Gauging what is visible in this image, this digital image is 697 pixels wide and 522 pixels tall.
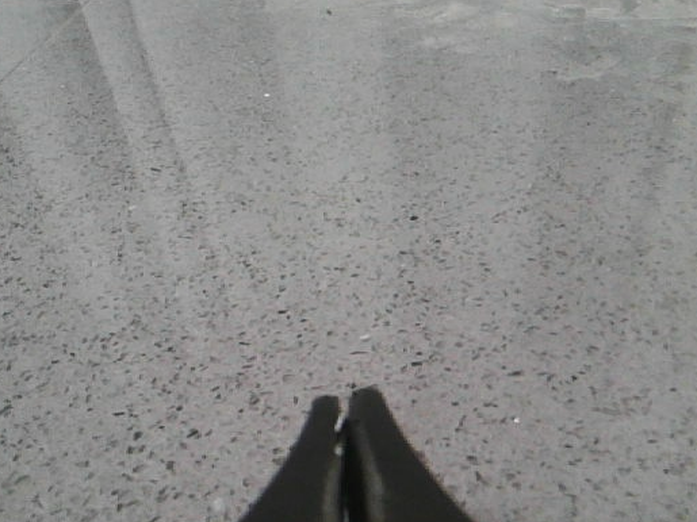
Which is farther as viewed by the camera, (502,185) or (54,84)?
(54,84)

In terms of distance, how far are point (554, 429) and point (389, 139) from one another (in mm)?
185

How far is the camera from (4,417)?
0.623ft

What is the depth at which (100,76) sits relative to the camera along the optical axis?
0.421m

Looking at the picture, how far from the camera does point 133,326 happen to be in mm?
220

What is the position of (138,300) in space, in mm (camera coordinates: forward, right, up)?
(230, -72, -14)

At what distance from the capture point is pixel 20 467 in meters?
0.175

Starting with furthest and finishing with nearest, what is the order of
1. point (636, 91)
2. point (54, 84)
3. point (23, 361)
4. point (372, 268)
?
point (54, 84), point (636, 91), point (372, 268), point (23, 361)

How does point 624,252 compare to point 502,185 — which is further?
point 502,185

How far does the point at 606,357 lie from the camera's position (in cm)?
19.8

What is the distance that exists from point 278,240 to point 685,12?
0.369m

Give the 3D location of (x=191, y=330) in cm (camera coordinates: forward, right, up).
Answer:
(21.6, -5.1, -2.3)

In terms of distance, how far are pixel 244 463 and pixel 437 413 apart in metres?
0.054

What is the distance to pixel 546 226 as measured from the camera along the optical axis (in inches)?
10.09

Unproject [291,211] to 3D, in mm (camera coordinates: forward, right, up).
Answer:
(275, -24, 20)

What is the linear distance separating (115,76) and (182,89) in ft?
0.184

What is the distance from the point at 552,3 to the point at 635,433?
1.337 ft

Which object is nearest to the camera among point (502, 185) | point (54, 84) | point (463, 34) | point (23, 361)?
point (23, 361)

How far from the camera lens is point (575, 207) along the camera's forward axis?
26.6cm

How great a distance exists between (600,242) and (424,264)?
0.066 m

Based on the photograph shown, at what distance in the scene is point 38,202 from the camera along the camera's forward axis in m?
0.291

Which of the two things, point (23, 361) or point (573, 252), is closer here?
point (23, 361)

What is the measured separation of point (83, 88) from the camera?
15.91 inches
